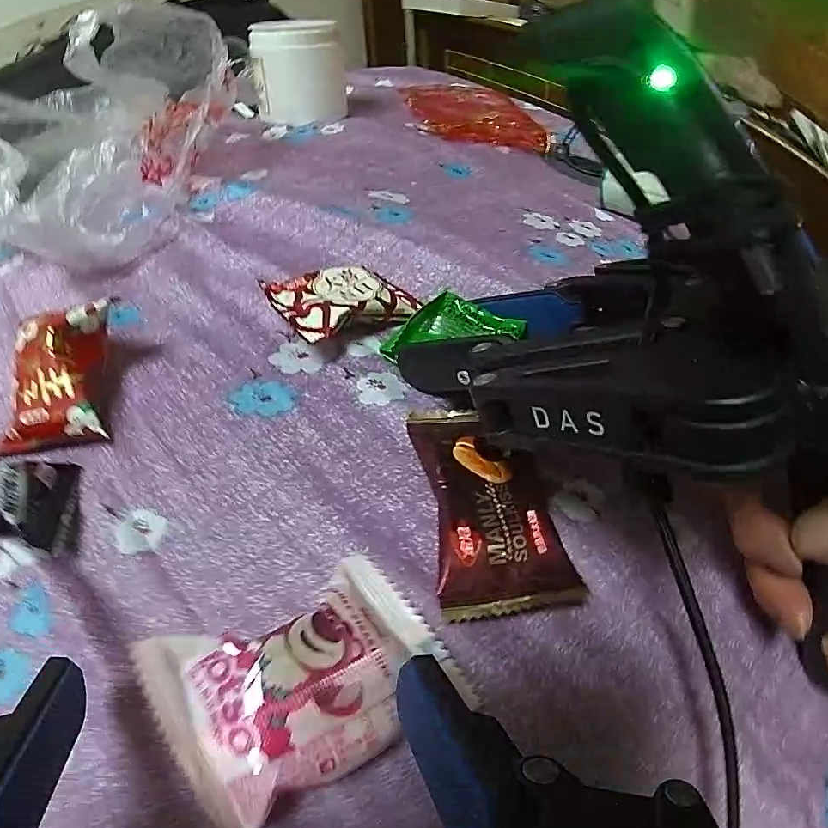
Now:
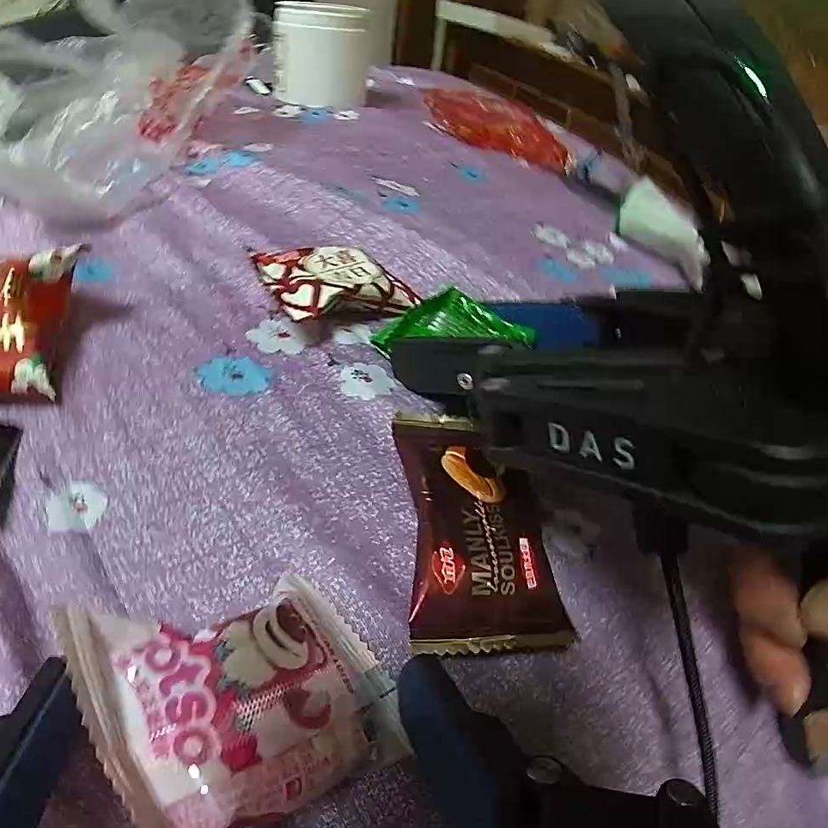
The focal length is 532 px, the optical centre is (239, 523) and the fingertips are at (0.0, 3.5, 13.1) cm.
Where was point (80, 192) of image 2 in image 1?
[97, 242]
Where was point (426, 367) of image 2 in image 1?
[430, 368]
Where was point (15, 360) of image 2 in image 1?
[67, 407]
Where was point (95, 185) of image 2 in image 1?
[110, 234]
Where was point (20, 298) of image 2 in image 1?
[63, 351]
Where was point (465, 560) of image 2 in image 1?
[481, 535]
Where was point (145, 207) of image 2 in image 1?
[158, 248]
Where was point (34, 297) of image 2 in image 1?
[76, 348]
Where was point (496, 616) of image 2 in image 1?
[513, 580]
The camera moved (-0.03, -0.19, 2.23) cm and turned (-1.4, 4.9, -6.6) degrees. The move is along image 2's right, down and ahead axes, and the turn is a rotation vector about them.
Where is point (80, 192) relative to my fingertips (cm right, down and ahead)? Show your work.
In image 1: (97, 242)
Lens distortion: too large to triangulate
Depth ≈ 21.1 cm
Right of the camera ≈ -7.7 cm
Down from the camera ≈ -15.9 cm
Offset = (right, down, depth) - fingertips = (-7.7, -15.9, 21.1) - (0.0, 3.5, 13.1) = (-7.7, -19.4, 8.0) cm
Between the fingers? no
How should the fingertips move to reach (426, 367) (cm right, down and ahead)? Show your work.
In image 1: (430, 368)
Lens distortion: too large to triangulate
Depth ≈ 15.1 cm
Right of the camera ≈ 5.7 cm
Down from the camera ≈ -4.8 cm
Offset = (right, down, depth) - fingertips = (5.7, -4.8, 15.1) - (0.0, 3.5, 13.1) = (5.7, -8.3, 2.0) cm
Between the fingers? no
